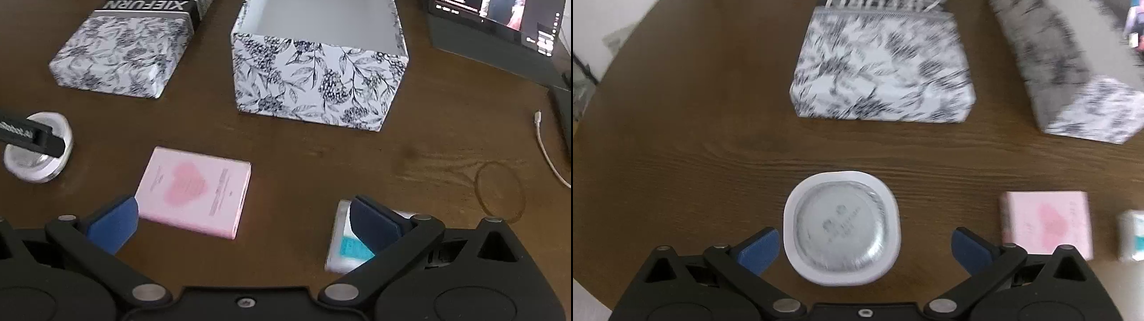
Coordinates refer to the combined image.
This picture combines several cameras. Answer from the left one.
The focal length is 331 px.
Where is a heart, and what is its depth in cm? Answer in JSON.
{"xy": [185, 183], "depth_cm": 27.8}
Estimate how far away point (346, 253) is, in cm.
22.7
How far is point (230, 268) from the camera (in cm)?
24.6
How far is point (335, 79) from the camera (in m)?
0.283
